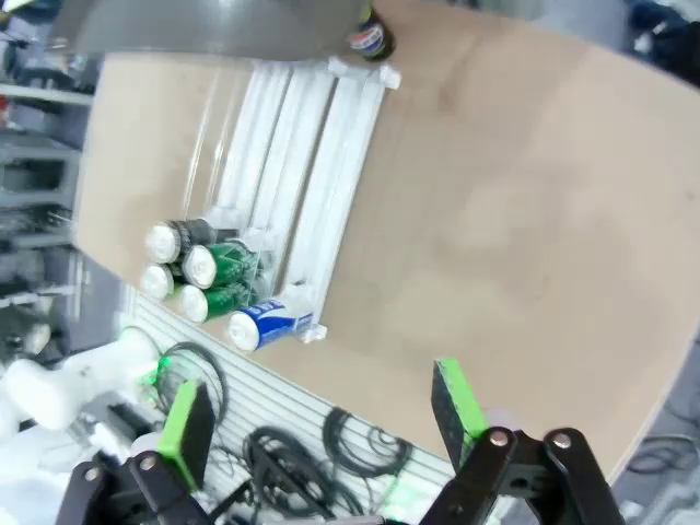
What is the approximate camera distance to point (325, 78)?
0.507 metres

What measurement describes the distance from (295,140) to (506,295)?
1.149ft

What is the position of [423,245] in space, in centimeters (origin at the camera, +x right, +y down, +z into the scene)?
(9.2, -3.2, 49.5)

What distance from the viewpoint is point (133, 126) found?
680 millimetres

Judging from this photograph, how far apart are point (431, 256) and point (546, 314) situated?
16.2 centimetres

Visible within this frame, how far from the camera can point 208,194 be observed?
0.620 metres

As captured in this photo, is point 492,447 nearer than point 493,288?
Yes

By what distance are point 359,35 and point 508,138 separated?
21.3 centimetres

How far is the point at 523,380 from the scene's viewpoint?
46.4 cm

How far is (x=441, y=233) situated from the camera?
19.07 inches

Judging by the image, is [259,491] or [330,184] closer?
[330,184]

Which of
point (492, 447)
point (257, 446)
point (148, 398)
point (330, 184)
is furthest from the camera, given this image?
point (148, 398)

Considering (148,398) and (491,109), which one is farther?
(148,398)

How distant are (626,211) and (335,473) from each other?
71.6 cm

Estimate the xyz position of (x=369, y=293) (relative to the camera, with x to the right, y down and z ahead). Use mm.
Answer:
(25, 30, 532)

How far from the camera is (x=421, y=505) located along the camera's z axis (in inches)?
26.21

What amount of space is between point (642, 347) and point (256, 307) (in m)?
0.483

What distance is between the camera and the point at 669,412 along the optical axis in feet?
3.695

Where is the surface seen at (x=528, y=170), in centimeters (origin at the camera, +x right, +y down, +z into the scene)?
(21.2, -12.0, 43.2)

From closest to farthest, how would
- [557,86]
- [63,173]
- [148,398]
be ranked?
[557,86]
[148,398]
[63,173]

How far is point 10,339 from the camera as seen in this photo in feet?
5.365

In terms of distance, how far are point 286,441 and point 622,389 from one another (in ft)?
2.150

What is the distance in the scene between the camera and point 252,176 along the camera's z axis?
1.876ft
